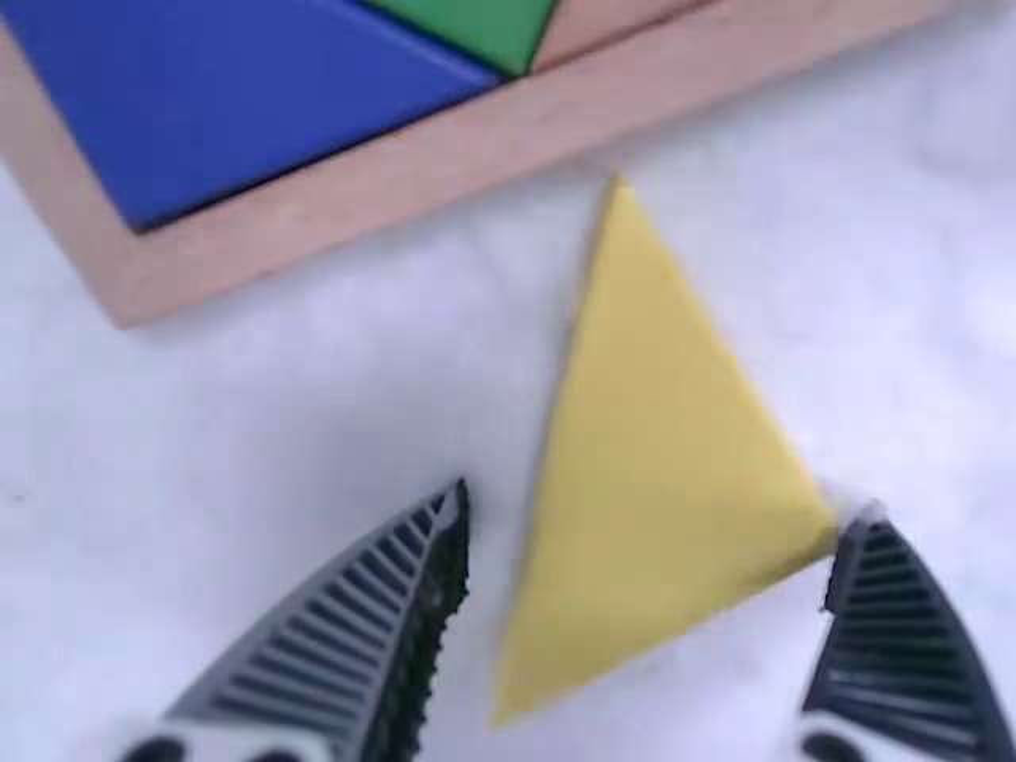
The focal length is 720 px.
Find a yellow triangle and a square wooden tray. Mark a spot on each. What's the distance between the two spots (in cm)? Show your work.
Yellow triangle: at (678, 504), depth ≈ 11.5 cm
Square wooden tray: at (692, 59), depth ≈ 7.9 cm
Offset in the image plane ≈ 5.5 cm
Depth offset = 11.5 − 7.9 = 3.6 cm
Total distance = √(offset in the image plane² + depth offset²) = √(5.5² + 3.6²) = 6.6 cm
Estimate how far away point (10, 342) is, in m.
0.107
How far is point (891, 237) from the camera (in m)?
0.097
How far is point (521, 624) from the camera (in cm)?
12.8
